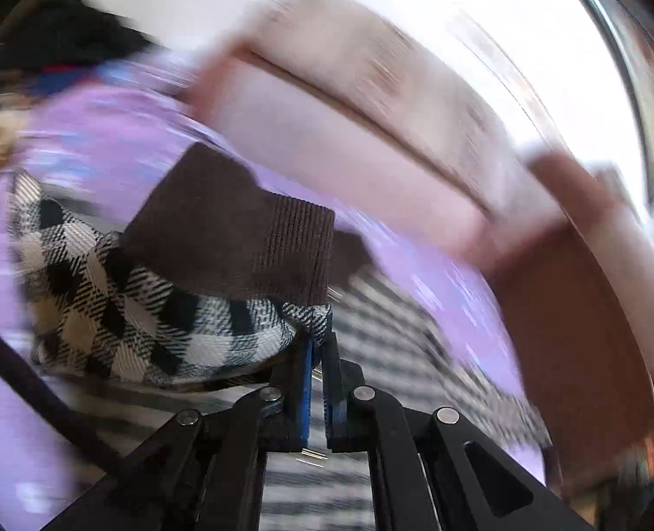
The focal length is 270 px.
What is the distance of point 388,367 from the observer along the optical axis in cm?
29.7

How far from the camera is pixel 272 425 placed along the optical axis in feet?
0.22

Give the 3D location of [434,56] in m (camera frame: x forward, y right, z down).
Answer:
(0.522, 0.297, -0.569)

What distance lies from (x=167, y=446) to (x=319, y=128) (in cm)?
51.1

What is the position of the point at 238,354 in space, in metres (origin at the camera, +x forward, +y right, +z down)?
(0.095, -0.034, 0.034)

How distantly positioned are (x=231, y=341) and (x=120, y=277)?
0.164 feet

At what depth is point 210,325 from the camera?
0.283ft

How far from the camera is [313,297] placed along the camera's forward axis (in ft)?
0.36

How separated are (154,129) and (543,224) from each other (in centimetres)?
99.4

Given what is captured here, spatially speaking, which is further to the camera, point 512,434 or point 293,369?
point 512,434

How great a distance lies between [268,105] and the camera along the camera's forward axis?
422 millimetres

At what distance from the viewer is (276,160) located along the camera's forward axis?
1.592 feet

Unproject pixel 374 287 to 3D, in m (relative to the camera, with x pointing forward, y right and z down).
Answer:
(0.370, 0.066, 0.030)

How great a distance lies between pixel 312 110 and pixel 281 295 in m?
0.45

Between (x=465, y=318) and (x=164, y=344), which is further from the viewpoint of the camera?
(x=465, y=318)

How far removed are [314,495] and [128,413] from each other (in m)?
0.16

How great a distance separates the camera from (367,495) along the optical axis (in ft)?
0.58

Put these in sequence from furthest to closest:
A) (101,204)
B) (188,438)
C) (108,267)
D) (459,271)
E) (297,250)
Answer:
(459,271), (101,204), (297,250), (108,267), (188,438)

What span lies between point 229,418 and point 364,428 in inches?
1.51

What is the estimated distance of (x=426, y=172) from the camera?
53.6cm

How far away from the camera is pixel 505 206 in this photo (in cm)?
60.9

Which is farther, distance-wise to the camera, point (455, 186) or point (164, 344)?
point (455, 186)

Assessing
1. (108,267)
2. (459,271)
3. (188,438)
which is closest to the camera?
(188,438)
